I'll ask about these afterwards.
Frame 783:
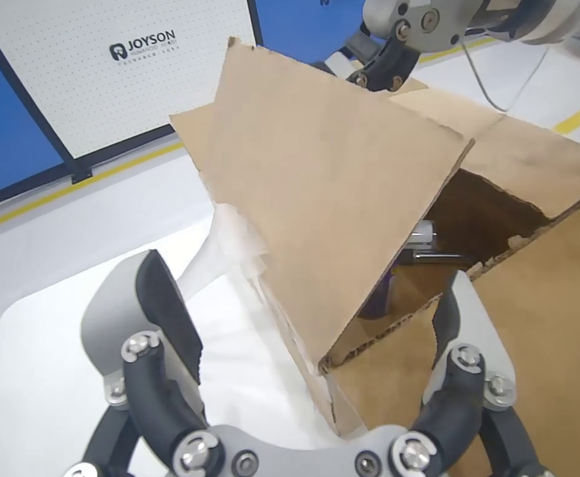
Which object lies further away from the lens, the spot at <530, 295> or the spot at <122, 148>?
The spot at <122, 148>.
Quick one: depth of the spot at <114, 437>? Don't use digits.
Three inches.
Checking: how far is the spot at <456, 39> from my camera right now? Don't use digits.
Seven inches.
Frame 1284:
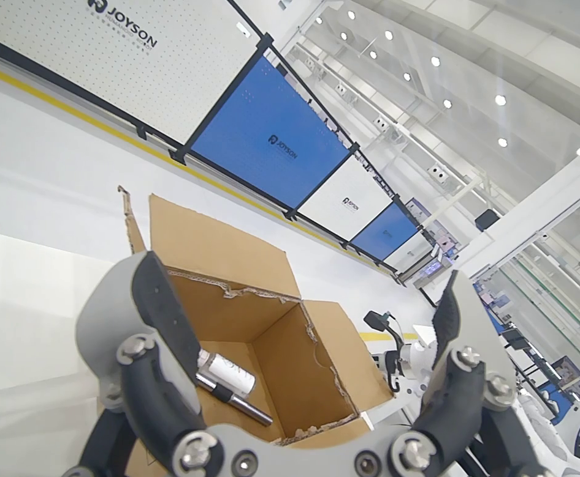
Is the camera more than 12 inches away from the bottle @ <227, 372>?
Yep.
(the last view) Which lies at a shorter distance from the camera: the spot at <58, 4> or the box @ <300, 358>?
The box @ <300, 358>.
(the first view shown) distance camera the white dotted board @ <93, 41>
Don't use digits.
Sixty-nine inches.
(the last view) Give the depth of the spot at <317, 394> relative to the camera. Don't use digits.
Nineteen inches.
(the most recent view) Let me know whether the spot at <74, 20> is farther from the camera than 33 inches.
Yep.
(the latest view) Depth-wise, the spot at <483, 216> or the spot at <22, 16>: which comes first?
The spot at <22, 16>.
